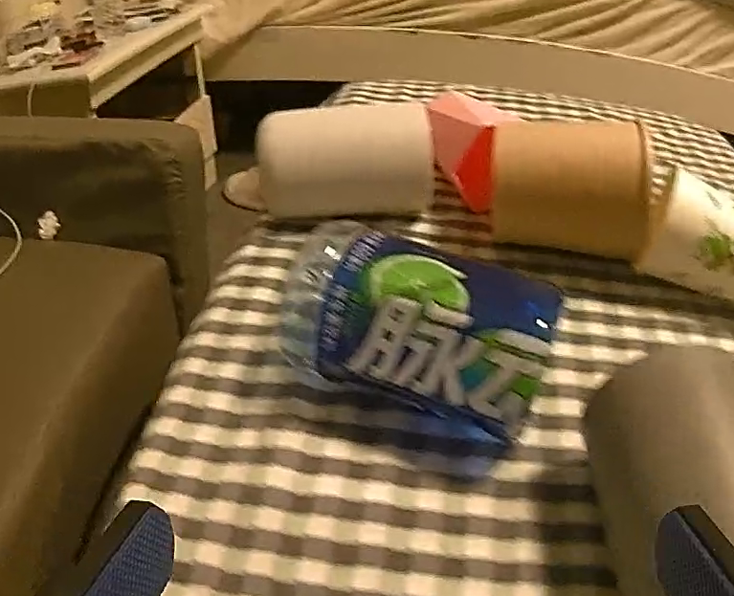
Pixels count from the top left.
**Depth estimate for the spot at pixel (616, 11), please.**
111.4 cm

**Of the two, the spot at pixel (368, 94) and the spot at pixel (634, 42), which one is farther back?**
the spot at pixel (634, 42)

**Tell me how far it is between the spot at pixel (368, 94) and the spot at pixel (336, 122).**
22.2 cm

